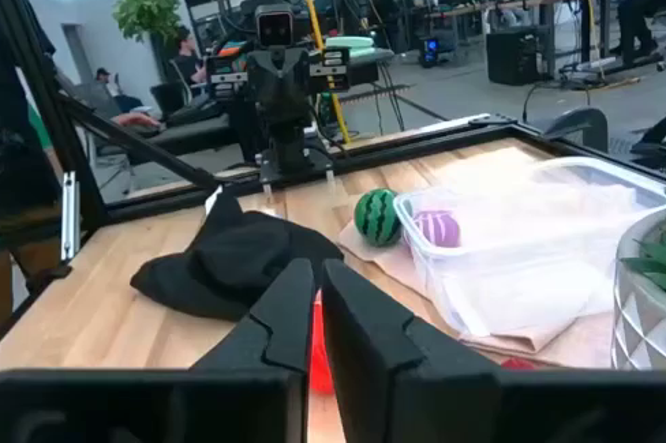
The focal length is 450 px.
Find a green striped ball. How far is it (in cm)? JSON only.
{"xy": [378, 224], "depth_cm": 46.7}
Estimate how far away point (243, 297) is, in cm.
40.4
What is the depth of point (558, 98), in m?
3.660
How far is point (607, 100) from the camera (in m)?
3.332
